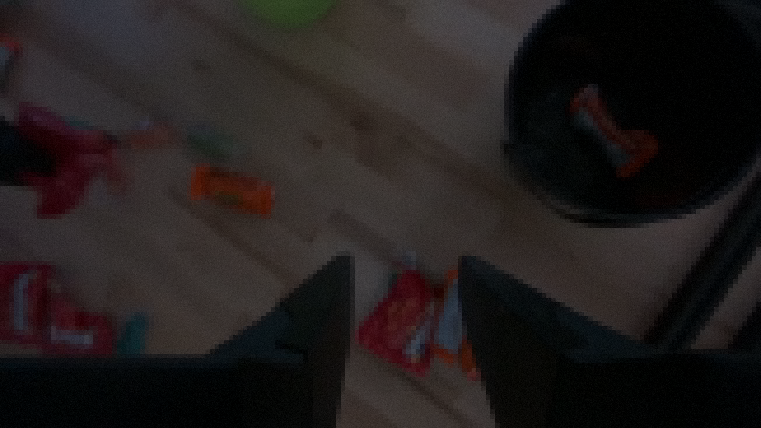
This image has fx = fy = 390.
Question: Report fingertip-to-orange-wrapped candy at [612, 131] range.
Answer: About 0.28 m

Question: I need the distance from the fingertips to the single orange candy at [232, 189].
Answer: About 0.29 m

